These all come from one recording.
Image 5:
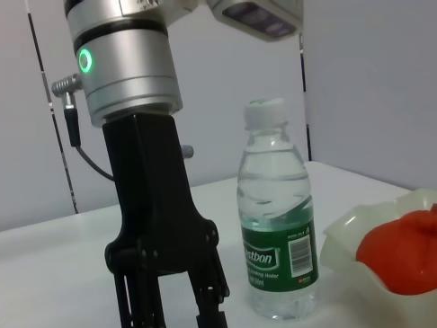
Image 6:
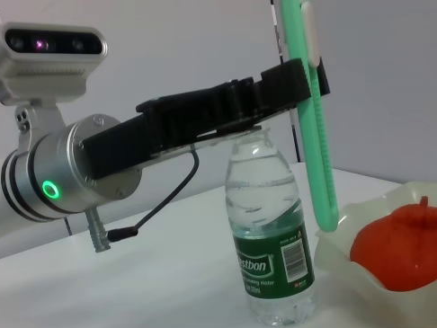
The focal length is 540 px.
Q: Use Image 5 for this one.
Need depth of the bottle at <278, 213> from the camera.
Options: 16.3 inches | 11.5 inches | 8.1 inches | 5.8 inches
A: 16.3 inches
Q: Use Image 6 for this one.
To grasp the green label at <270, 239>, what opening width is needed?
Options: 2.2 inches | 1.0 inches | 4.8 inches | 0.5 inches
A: 2.2 inches
